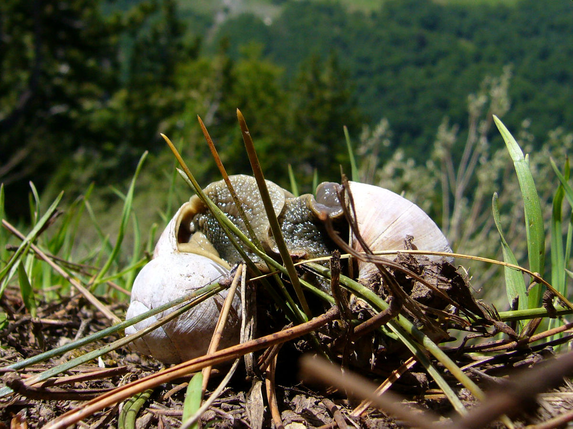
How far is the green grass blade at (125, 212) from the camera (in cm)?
21.5
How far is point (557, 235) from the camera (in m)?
0.19
